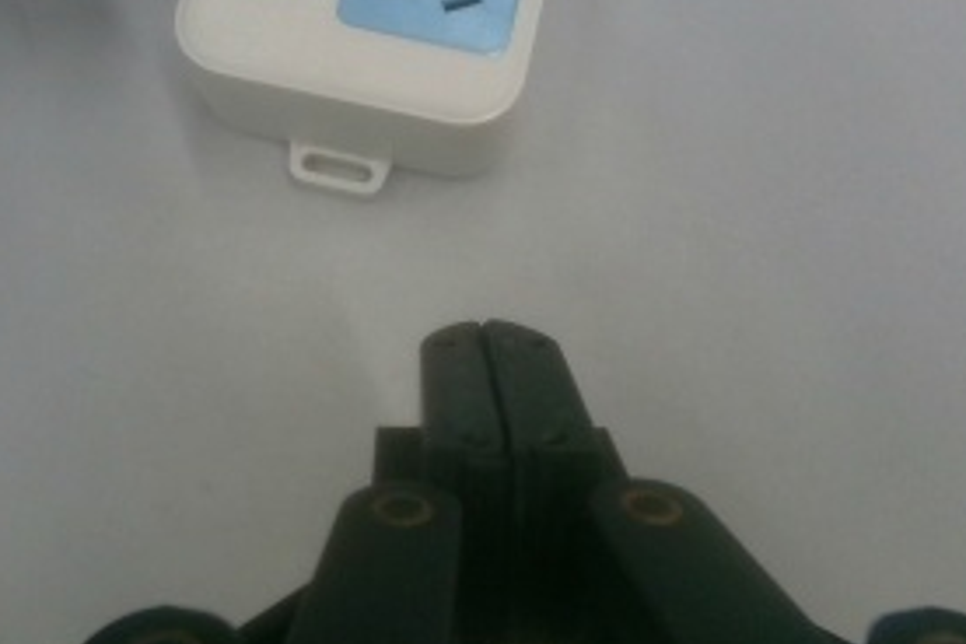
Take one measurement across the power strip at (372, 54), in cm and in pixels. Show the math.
Real size ≈ 6.7 cm
Opposite edges: (187, 54), (530, 54)
Size in pixels = 530 - 187 = 343 px
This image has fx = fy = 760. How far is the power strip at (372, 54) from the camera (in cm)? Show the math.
Distance from the camera = focal length * real size / size in pixels = 760 * 6.7 / 343 = 14.8 cm
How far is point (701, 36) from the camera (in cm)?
18.2
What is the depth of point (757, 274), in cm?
17.3
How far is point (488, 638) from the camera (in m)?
0.080
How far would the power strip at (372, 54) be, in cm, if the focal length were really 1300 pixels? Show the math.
Distance from the camera = focal length * real size / size in pixels = 1300 * 6.7 / 343 = 25.4 cm
